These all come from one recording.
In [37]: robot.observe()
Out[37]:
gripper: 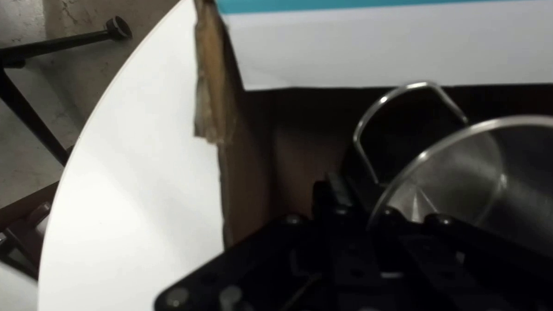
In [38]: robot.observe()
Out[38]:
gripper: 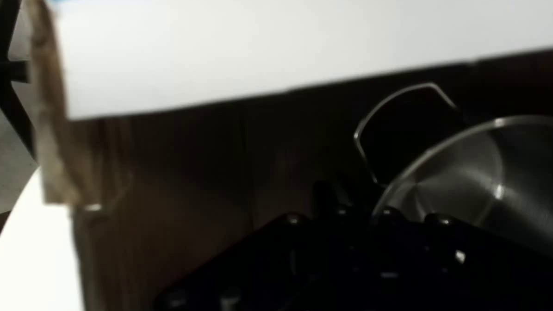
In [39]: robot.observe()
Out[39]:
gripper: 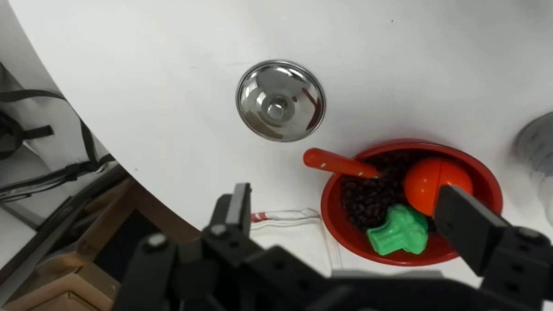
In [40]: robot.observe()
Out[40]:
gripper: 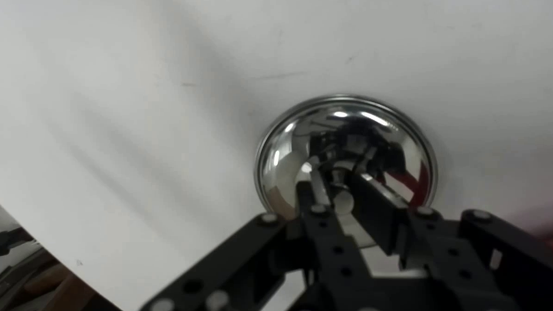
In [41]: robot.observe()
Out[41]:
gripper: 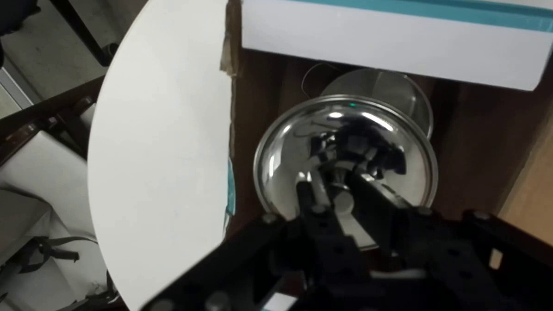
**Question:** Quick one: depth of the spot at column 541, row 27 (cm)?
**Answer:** 14.5

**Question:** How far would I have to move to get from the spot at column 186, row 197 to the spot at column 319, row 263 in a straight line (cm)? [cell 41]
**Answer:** 37.2

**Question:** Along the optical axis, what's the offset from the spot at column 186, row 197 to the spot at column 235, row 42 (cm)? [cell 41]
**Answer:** -25.9

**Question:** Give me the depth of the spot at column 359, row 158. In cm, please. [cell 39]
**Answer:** 30.7

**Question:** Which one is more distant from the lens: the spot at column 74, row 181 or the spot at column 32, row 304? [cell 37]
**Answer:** spot at column 32, row 304

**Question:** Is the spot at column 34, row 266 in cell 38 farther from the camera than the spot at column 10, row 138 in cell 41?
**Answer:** Nope.

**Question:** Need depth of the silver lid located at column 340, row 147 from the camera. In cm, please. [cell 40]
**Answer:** 16.8

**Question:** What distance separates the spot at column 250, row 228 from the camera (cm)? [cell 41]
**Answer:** 11.4

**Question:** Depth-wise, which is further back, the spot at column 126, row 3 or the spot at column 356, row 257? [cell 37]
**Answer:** spot at column 126, row 3

